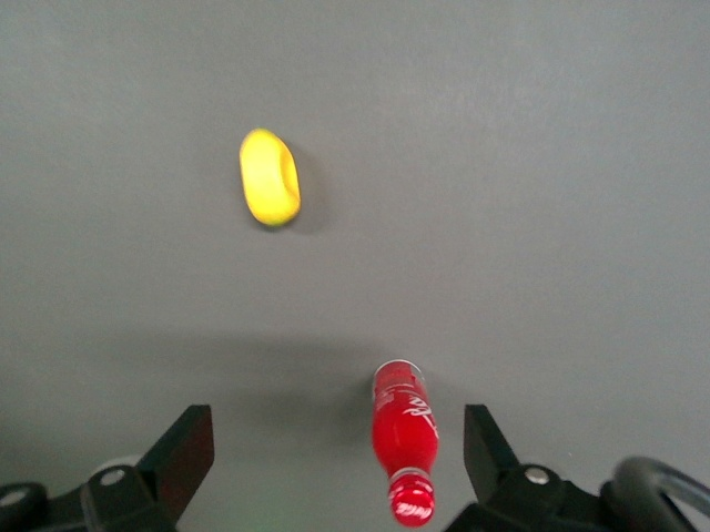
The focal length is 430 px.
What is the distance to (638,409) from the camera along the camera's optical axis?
436 millimetres

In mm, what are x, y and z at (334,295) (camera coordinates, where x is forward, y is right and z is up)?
(422, -25, -28)

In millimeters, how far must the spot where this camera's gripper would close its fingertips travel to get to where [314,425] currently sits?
308

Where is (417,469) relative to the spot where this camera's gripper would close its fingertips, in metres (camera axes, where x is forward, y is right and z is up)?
(0.112, 0.046, -0.074)

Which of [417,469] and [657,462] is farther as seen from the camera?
[657,462]

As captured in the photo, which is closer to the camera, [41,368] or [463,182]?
[463,182]

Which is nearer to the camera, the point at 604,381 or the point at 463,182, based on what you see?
the point at 463,182

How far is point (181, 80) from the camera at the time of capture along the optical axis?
0.394m

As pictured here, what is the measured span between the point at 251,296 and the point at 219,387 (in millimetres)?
102

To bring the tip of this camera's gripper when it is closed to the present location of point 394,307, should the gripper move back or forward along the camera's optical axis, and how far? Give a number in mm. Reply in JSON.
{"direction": "forward", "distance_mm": 268}

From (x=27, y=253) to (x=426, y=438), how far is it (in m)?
0.416

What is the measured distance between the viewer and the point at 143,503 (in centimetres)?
9.9

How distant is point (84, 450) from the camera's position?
44.6 centimetres

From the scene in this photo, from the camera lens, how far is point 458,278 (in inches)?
16.47

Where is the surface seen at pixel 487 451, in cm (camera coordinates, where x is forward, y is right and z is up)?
(10.7, 3.2, -4.7)

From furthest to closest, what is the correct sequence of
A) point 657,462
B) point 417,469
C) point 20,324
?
point 20,324 > point 657,462 > point 417,469

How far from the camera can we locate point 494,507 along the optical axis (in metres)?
0.085

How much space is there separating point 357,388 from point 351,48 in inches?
12.90

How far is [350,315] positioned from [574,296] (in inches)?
8.75

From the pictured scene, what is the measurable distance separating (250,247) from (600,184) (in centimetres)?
34.2

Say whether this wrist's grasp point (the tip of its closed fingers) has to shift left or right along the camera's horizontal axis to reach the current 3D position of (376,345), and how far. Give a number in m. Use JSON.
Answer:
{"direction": "right", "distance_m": 0.026}

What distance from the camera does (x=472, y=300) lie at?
16.59 inches

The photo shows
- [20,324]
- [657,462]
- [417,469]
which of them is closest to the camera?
[417,469]

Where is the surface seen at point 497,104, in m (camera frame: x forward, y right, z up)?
(0.396, 0.128, 0.151)

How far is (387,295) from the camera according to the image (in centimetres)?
42.1

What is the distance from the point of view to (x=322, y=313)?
1.391 ft

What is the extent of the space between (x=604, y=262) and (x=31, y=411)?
0.601 m
